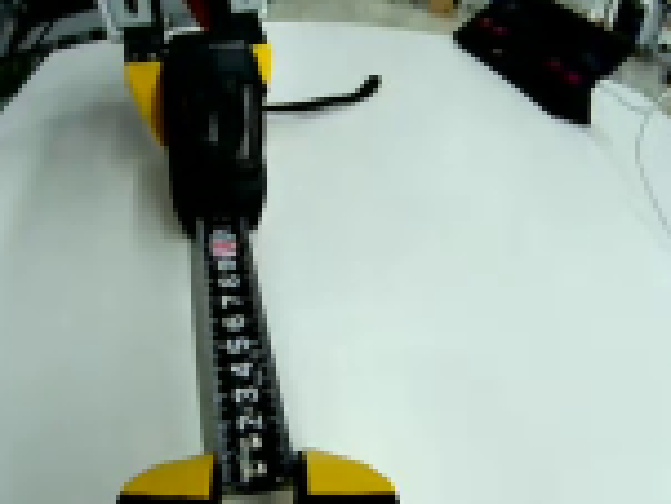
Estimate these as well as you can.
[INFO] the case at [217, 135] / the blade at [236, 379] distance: 4 inches
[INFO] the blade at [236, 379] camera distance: 5 inches
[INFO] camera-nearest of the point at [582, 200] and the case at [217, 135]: the case at [217, 135]
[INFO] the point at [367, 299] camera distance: 7 inches
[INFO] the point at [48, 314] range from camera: 6 inches
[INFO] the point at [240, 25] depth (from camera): 8 inches
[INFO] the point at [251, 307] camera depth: 6 inches
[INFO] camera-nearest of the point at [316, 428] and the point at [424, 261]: the point at [316, 428]
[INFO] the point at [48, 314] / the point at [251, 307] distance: 4 inches
